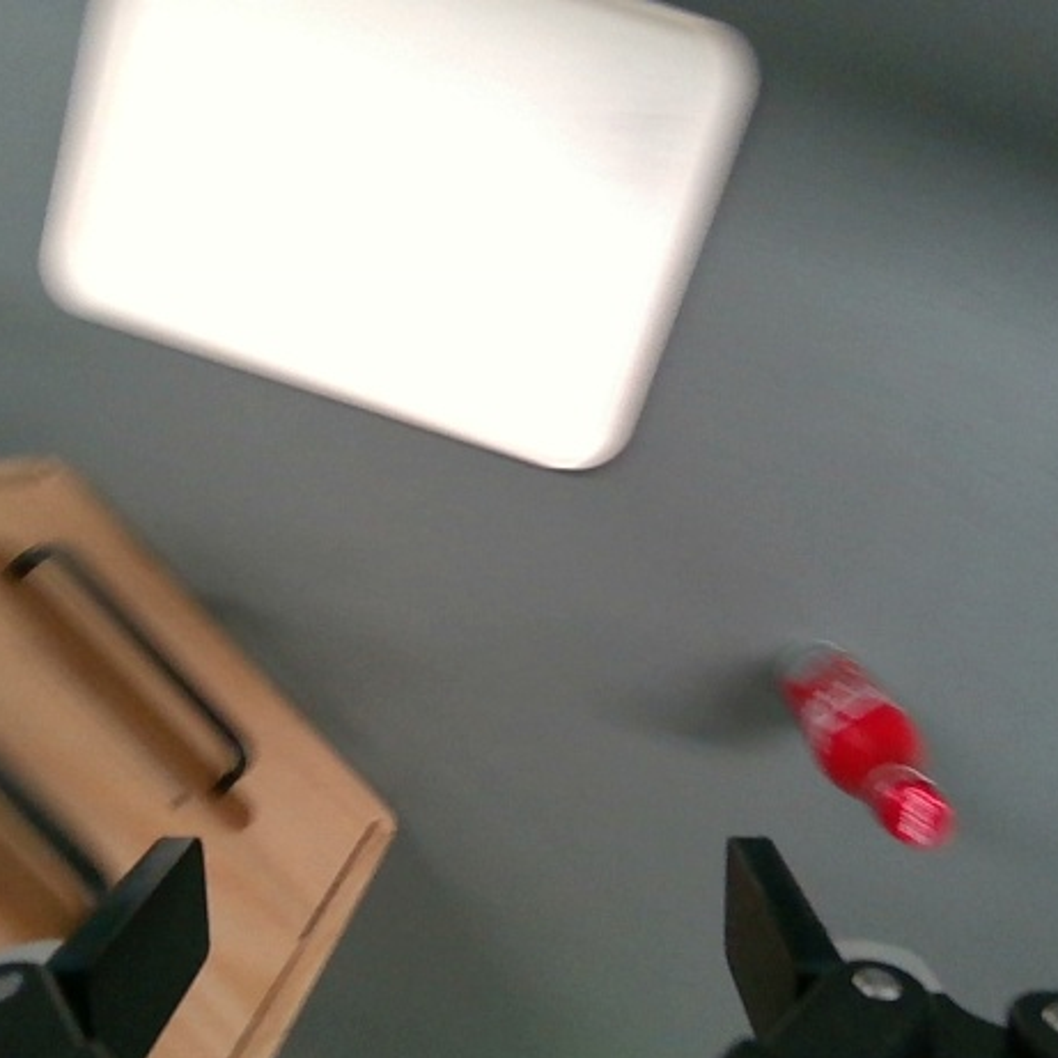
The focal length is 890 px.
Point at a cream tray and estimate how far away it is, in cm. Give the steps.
Pixel: (398, 207)
Edges: (76, 65), (694, 265)
Apparent size = sqrt((694 - 76)**2 + (265 - 65)**2) = 650 px
True size ~ 40.3 cm
Depth = focal length * true size / apparent size = 890 * 40.3 / 650 = 55.2 cm
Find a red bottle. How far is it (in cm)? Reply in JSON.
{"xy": [866, 744], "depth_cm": 44.3}
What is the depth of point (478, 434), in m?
0.557
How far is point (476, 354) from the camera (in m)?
0.549
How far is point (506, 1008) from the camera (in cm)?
62.1
